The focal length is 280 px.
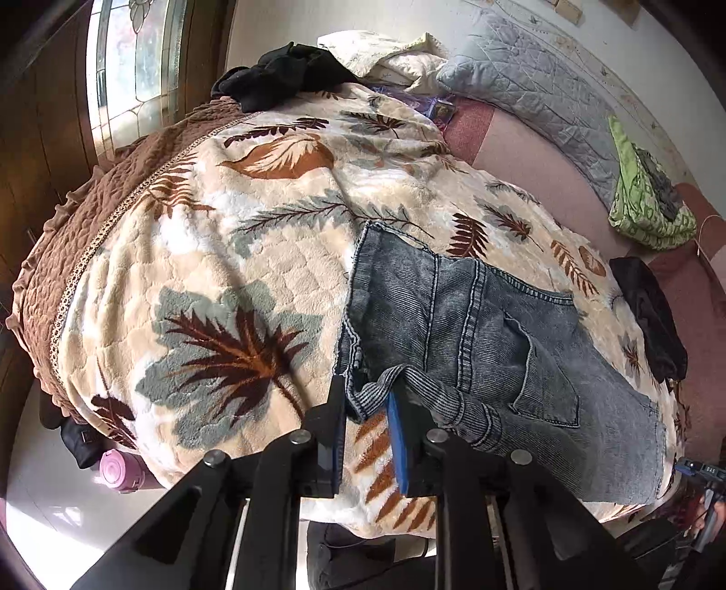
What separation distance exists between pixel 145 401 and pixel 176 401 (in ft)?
0.093

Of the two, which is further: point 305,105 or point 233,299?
point 305,105

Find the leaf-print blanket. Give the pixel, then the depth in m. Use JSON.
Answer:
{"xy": [218, 282], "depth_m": 0.195}

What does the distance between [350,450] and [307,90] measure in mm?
716

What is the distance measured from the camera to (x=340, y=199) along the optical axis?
29.0 cm

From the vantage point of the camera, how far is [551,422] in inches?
7.15

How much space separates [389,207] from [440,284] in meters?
0.145

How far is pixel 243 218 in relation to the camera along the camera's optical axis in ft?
0.824

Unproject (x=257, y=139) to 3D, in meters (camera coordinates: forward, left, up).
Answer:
(0.351, 0.163, 0.270)

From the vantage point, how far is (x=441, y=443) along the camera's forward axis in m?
0.074

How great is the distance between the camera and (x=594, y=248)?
0.612 meters

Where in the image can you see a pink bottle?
(120,472)

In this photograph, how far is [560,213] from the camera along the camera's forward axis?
0.604 m

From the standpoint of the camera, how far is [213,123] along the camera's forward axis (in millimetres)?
360

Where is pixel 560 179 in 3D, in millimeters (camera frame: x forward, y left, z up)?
(550, -538, 362)

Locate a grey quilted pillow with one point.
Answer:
(536,86)

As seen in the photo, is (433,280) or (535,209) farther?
(535,209)

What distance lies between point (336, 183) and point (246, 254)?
0.484ft

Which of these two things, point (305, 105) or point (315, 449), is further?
point (305, 105)

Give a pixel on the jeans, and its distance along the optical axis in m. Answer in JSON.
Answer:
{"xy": [490, 345], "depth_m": 0.208}

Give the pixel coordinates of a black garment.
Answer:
(282,77)

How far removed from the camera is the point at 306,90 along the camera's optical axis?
1.633 ft
